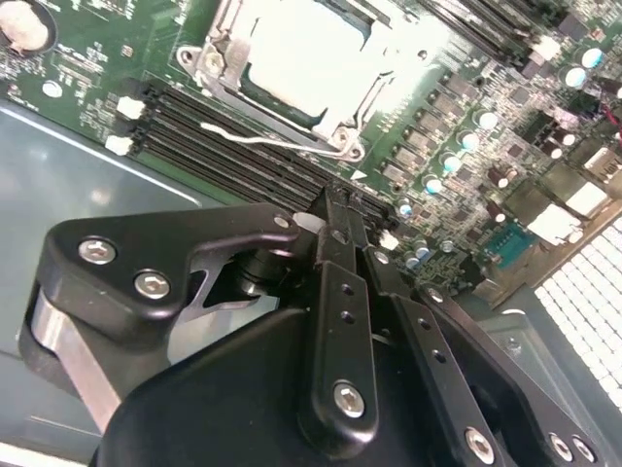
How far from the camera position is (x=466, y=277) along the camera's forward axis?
234 millimetres

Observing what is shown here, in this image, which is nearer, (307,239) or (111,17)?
(307,239)

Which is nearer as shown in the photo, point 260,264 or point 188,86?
point 260,264

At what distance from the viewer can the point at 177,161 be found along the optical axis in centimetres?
20.4

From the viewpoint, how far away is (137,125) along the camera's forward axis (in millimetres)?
183

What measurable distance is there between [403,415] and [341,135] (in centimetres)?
14.8

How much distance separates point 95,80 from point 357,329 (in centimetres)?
17.9

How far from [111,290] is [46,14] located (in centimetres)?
16.9

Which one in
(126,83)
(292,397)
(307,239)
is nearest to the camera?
(292,397)

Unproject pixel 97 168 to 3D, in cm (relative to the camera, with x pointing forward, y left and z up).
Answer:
(19.6, 10.8, 3.2)

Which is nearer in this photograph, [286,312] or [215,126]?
[286,312]

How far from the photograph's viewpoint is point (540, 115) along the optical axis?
0.192m

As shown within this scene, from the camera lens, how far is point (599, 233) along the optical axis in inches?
7.41

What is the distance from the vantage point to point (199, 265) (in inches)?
3.43

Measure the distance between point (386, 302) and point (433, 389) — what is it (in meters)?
0.031

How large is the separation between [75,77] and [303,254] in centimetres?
15.4

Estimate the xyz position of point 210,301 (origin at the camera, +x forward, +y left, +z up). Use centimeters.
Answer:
(10.1, 2.6, -1.8)

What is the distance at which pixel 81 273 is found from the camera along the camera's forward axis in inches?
2.53

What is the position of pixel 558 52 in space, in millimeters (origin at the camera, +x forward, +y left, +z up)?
(176, -115, 83)

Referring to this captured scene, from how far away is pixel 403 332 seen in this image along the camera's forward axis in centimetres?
8.8

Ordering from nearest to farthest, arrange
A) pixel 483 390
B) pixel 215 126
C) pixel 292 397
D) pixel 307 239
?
pixel 292 397
pixel 483 390
pixel 307 239
pixel 215 126

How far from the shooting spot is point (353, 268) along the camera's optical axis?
10.8 centimetres

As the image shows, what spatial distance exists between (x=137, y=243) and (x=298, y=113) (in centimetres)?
13.1
